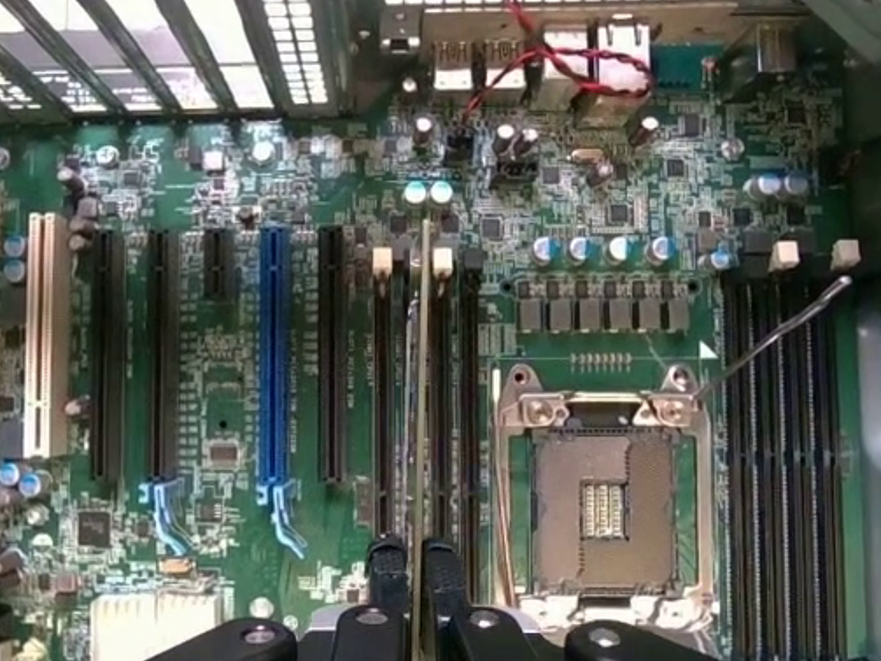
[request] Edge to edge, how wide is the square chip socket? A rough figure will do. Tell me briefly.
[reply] Width-wise, the square chip socket comes in at 0.05 m.
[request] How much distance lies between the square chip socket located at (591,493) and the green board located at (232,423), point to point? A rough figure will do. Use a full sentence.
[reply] Measured point to point, the square chip socket and the green board are 0.13 m apart.
